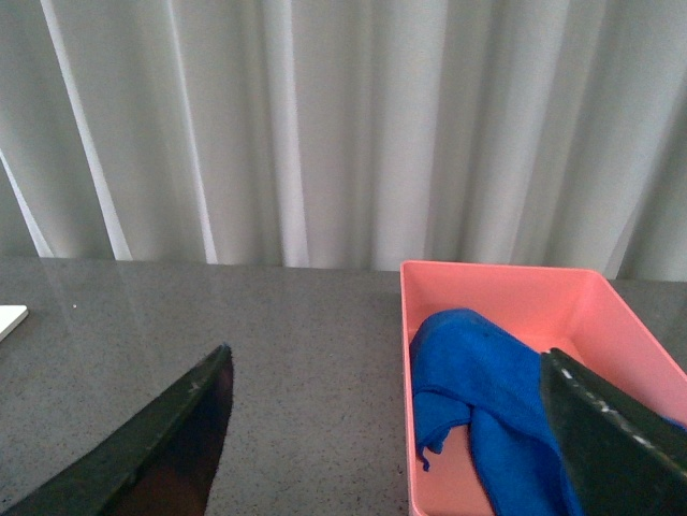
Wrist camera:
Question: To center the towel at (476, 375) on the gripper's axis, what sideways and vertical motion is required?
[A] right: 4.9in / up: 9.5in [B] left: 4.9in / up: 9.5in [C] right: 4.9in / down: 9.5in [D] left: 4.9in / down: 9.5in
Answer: [C] right: 4.9in / down: 9.5in

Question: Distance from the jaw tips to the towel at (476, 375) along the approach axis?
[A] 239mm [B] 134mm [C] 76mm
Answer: [A] 239mm

